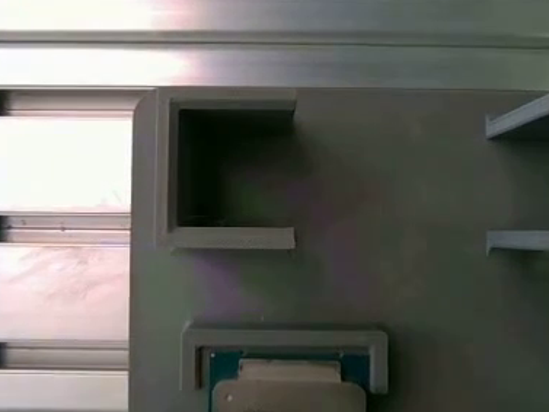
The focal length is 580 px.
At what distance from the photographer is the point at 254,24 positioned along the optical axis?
0.601 feet

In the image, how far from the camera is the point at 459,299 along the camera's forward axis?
0.175 meters

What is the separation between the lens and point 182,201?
0.475ft

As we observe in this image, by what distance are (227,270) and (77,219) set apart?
0.051 metres

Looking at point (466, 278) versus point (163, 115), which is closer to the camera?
point (163, 115)

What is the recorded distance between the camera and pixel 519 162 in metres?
0.177

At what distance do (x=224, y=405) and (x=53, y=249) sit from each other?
0.073 metres

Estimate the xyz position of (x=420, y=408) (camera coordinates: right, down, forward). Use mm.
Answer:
(44, 61, 173)

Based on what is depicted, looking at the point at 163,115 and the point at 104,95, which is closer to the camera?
the point at 163,115

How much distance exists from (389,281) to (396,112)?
51 mm

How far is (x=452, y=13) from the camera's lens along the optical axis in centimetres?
18.5

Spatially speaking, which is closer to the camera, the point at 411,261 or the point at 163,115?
the point at 163,115

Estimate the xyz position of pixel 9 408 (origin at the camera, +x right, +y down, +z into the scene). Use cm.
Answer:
(-8.3, 6.4, 17.8)

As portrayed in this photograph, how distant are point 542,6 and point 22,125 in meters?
0.170

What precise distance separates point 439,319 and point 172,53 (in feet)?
0.382

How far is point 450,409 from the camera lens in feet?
0.570

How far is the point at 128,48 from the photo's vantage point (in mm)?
182

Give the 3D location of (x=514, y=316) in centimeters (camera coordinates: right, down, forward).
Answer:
(7.3, 3.3, 17.5)

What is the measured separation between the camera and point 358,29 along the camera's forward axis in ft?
0.605

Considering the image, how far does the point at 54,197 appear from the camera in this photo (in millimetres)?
180

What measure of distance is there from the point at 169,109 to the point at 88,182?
0.189ft
